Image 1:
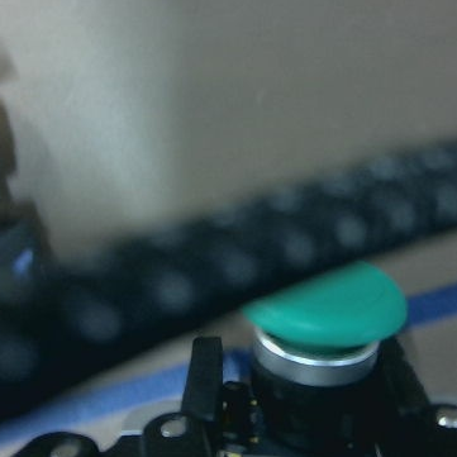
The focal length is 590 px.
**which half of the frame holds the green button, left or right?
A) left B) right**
B

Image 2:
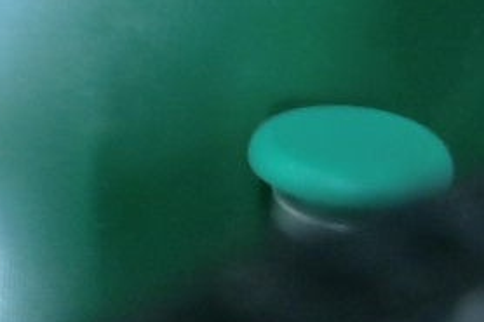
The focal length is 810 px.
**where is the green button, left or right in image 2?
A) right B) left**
A

